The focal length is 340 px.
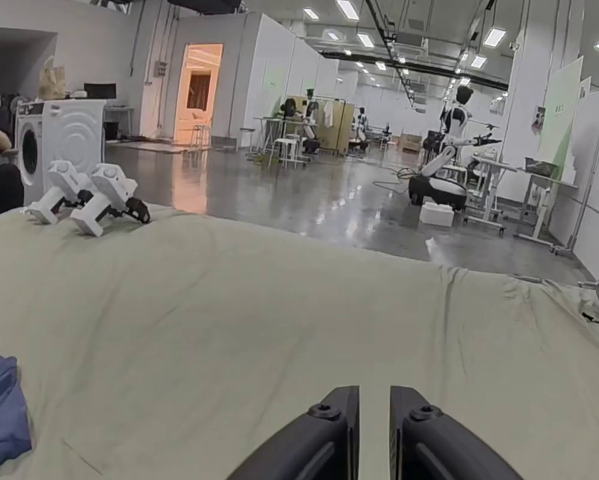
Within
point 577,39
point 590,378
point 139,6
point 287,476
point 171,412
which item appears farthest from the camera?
point 139,6

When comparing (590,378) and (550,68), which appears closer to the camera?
(590,378)

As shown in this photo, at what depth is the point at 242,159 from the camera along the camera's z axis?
19.345 ft

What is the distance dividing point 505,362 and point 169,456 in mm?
498

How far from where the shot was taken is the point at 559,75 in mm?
2955

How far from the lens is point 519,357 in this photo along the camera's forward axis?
1.530 feet

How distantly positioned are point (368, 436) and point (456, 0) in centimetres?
808.5

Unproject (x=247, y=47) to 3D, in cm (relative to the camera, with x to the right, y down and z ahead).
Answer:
(-123.3, -393.1, 643.0)

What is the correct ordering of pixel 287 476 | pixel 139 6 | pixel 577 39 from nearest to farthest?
pixel 287 476 < pixel 577 39 < pixel 139 6

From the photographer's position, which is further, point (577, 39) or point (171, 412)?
point (577, 39)

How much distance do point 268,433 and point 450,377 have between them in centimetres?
26.8

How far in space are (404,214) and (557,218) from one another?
1853 millimetres

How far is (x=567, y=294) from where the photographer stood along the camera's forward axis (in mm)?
699

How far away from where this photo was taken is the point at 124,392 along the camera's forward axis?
0.358 m

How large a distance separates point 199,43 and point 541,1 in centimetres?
682.9

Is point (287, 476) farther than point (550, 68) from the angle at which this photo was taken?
No

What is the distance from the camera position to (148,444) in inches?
11.66

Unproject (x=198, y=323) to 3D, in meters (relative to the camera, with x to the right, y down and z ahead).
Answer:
(-0.162, 0.127, 0.519)

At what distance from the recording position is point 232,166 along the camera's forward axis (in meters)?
5.256

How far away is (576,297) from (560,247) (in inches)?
106.97

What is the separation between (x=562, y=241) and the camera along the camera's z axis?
2865 mm

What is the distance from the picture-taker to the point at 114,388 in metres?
0.359

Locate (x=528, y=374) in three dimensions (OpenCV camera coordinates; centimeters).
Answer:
(35.1, 21.4, 42.5)
